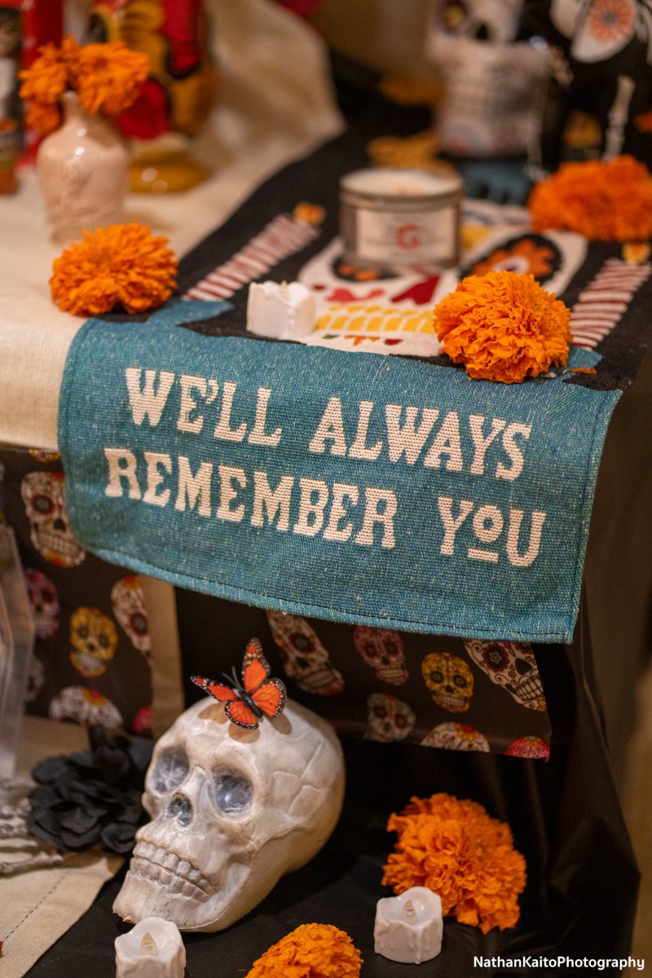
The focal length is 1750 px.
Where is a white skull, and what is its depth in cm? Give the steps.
Pixel: (231, 813)
Edges: (137, 919), (317, 718)
Apparent span = sqrt((317 - 137)^2 + (919 - 718)^2) = 270 px
True span ≈ 16.7 cm
Distance from the camera = focal length * true span / apparent span = 1750 * 16.7 / 270 = 108.2 cm
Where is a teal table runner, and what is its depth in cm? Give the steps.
Pixel: (332, 478)
Edges: (59, 424), (587, 529)
Apparent span = sqrt((587 - 59)^2 + (529 - 424)^2) = 538 px
True span ≈ 33.4 cm
Distance from the camera = focal length * true span / apparent span = 1750 * 33.4 / 538 = 108.6 cm
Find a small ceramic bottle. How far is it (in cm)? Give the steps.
Pixel: (82, 172)
Edges: (77, 94), (80, 236)
Apparent span = sqrt((80 - 77)^2 + (236 - 94)^2) = 142 px
True span ≈ 10.3 cm
Distance from the camera = focal length * true span / apparent span = 1750 * 10.3 / 142 = 126.9 cm
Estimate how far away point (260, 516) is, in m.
1.10
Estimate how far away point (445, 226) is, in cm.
129.4
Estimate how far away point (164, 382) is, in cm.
111.4
